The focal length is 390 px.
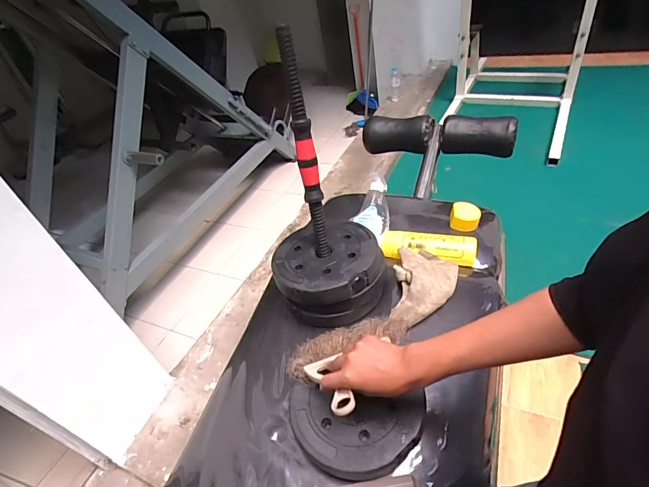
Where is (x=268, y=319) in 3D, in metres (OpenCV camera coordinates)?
(-0.109, 0.149, 0.768)

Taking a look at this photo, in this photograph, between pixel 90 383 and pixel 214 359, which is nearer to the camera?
pixel 90 383

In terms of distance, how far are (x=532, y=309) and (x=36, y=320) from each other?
40.67 inches

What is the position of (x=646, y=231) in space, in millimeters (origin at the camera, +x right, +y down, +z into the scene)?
(240, -9, 293)

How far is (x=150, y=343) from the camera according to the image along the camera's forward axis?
1.77 meters

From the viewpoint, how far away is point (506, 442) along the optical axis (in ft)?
3.65

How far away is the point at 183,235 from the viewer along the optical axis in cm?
223.6

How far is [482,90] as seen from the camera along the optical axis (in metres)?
2.44

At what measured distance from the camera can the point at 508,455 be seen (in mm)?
1090

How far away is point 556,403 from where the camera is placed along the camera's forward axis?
3.728ft

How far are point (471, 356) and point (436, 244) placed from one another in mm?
373

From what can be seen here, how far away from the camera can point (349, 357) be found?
0.47m

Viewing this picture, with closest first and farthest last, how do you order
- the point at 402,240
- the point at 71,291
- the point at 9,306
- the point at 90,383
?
the point at 402,240, the point at 9,306, the point at 71,291, the point at 90,383

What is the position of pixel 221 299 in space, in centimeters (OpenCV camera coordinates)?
(-54.4, 29.3, 207.8)

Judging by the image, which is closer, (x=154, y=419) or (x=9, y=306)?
(x=9, y=306)

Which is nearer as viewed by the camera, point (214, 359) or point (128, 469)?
point (128, 469)

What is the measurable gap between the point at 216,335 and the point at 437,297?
1.02 m

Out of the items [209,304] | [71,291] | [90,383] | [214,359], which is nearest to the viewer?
[71,291]

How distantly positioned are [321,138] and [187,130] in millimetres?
905

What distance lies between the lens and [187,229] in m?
2.26

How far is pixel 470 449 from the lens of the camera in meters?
0.56

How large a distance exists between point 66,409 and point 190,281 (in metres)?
1.16

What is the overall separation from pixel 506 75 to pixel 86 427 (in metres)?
2.80
